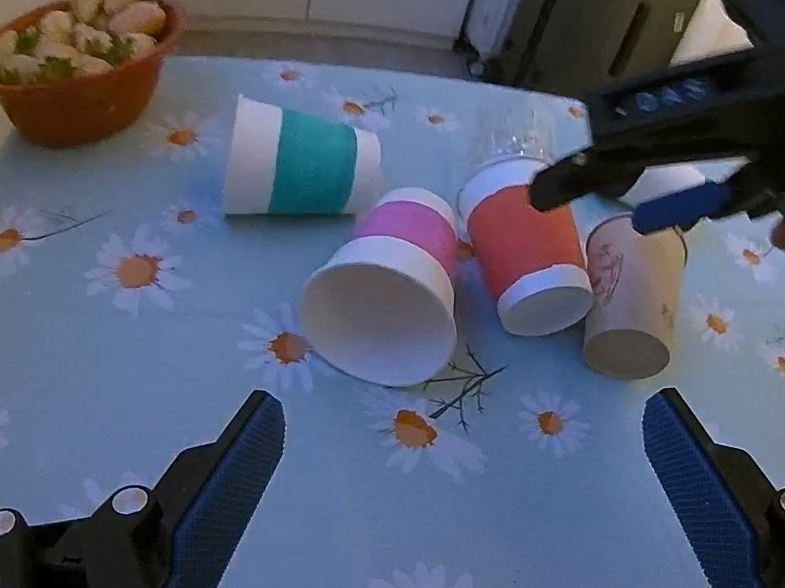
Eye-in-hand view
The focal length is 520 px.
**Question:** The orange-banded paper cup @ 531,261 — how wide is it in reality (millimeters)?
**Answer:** 59 mm

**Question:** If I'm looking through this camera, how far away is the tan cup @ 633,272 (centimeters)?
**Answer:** 28.7 cm

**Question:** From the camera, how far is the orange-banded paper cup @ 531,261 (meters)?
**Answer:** 0.274 m

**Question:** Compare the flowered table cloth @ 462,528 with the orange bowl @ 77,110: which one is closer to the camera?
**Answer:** The flowered table cloth

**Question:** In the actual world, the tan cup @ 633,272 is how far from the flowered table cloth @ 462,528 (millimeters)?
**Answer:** 168 mm

